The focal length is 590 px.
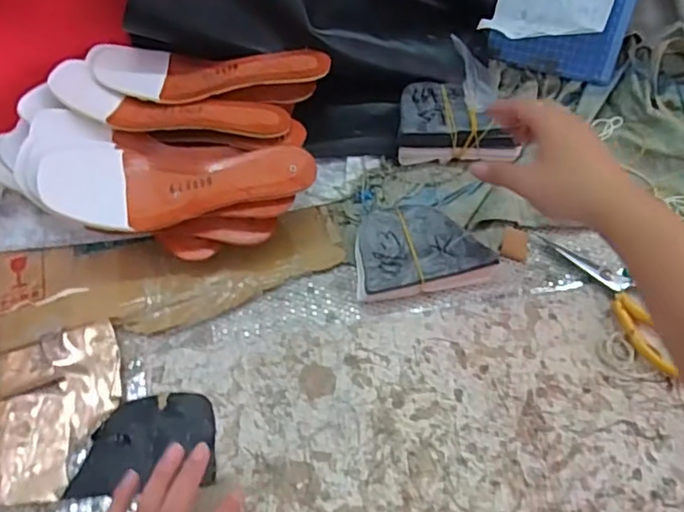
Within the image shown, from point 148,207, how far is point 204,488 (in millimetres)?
248

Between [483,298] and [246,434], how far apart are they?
0.802 feet

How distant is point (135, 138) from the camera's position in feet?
1.901

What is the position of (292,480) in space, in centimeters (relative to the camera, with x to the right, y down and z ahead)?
(-3.9, 17.7, 46.4)

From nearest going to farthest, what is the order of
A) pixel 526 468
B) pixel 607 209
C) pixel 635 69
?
pixel 607 209, pixel 526 468, pixel 635 69

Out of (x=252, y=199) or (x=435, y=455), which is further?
(x=252, y=199)

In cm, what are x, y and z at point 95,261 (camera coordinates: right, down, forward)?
(-24.0, 0.6, 57.9)

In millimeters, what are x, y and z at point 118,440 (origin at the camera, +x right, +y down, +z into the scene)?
(-182, 151, 484)

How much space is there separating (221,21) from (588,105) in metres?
0.405

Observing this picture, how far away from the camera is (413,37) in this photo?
657 millimetres

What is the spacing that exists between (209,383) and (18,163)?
0.272 meters

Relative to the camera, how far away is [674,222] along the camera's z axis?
377mm

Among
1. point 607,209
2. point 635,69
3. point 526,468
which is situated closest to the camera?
point 607,209

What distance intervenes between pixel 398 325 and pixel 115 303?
26.1 cm

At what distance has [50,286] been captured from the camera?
0.562m

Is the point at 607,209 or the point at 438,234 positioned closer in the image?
the point at 607,209

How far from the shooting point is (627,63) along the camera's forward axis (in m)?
0.671

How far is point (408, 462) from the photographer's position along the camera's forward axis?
1.537ft

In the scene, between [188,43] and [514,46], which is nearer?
[188,43]

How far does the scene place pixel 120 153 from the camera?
22.23 inches

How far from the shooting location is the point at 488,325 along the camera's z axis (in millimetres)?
533

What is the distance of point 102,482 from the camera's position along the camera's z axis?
468 millimetres

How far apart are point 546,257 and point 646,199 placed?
18.6cm
